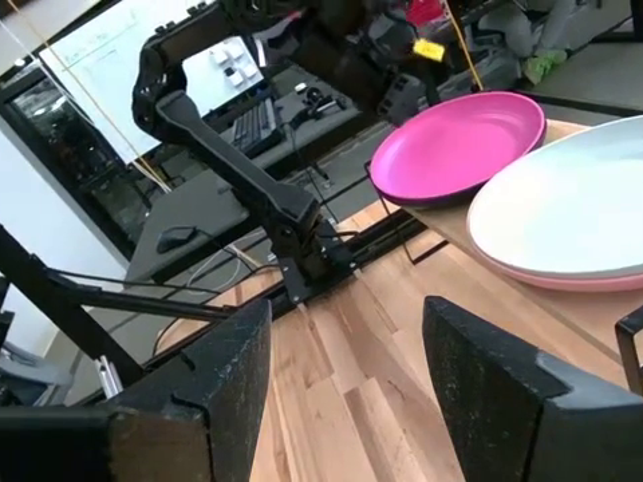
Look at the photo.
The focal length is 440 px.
The surface at (161, 241) — depth? Give it in centimeters. Just the number.
107.7
the surface at (458, 218) or the surface at (604, 27) nearer to camera
surface at (458, 218)
I want to know how far the surface at (280, 441) is from the camera. Give it in centimeters. Just the number.
52.4
Along the viewing direction, how far away is the surface at (77, 42)? Give it in centimeters. Just the number.
288.2
